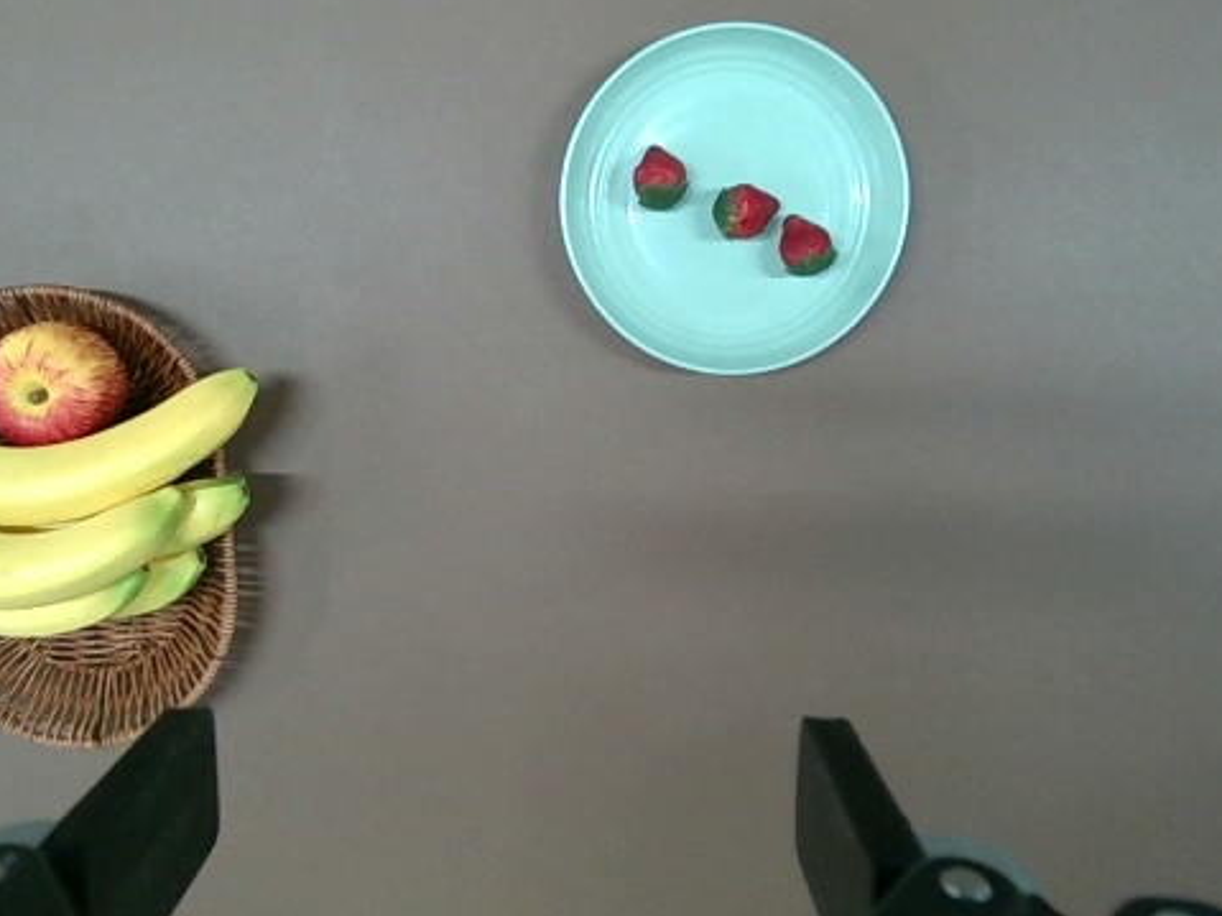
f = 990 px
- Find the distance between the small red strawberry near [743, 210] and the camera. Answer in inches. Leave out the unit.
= 21.8
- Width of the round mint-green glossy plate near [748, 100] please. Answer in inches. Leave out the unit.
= 7.7
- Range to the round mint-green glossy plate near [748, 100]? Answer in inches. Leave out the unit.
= 22.7
